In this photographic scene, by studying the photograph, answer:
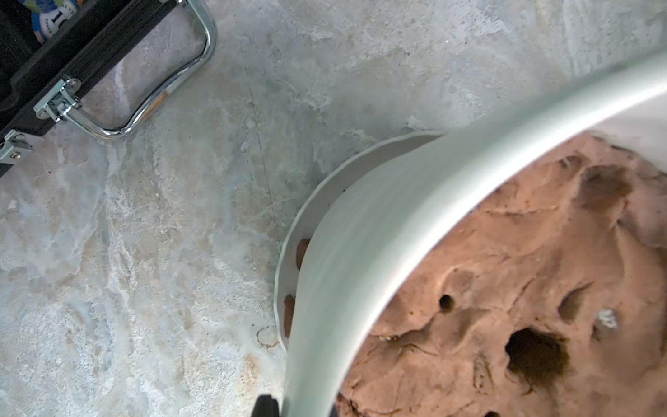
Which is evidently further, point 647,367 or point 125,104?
point 125,104

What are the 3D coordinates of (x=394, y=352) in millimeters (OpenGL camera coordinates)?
(22, -50, -111)

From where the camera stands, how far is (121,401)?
221mm

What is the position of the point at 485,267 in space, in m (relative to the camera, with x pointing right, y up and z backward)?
(0.050, -0.019, -0.109)

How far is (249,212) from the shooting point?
22.3 centimetres

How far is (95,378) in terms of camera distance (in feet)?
0.713

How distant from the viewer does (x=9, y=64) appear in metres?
0.184

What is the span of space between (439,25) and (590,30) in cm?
10.1

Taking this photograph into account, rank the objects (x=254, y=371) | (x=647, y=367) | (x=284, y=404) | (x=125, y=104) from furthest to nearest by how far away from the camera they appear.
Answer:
(x=254, y=371) > (x=125, y=104) > (x=647, y=367) > (x=284, y=404)

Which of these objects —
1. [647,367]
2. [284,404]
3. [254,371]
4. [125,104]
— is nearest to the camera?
[284,404]

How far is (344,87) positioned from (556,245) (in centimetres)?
16.1

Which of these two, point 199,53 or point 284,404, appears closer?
point 284,404

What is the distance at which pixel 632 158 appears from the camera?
106mm

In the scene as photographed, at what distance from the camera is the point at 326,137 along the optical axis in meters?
0.226

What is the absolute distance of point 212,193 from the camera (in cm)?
21.9

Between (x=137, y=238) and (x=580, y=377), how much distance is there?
0.853 ft

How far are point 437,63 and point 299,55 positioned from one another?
0.316 feet

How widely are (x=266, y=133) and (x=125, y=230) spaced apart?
12.9cm

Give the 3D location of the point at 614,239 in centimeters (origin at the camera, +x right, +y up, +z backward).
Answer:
(8.8, -1.0, -10.9)

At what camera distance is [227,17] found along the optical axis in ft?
0.702

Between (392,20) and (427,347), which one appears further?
(392,20)

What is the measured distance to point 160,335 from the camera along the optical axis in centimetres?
22.1
